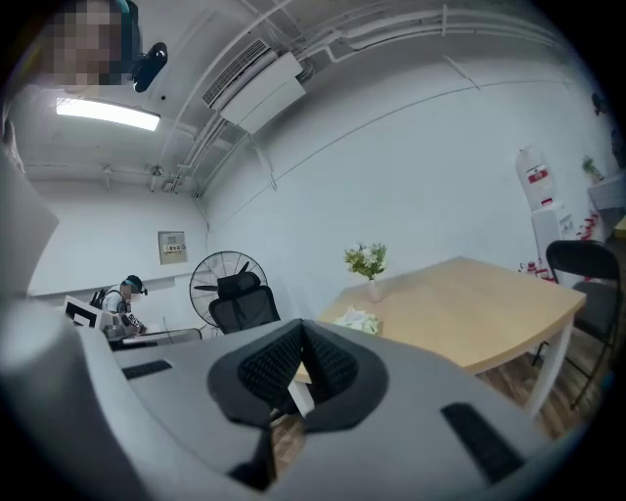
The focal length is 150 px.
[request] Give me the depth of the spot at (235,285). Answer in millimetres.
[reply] The distance between the lens and the spot at (235,285) is 1035 mm.
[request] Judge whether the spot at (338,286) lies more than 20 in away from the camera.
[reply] yes
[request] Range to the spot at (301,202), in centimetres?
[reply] The spot at (301,202) lies at roughly 148.8 cm from the camera.
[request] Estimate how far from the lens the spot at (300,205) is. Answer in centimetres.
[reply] The distance between the lens and the spot at (300,205) is 149.7 cm.
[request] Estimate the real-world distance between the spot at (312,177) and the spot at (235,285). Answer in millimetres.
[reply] The spot at (312,177) and the spot at (235,285) sit about 1224 mm from each other.
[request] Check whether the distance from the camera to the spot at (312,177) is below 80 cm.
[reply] no
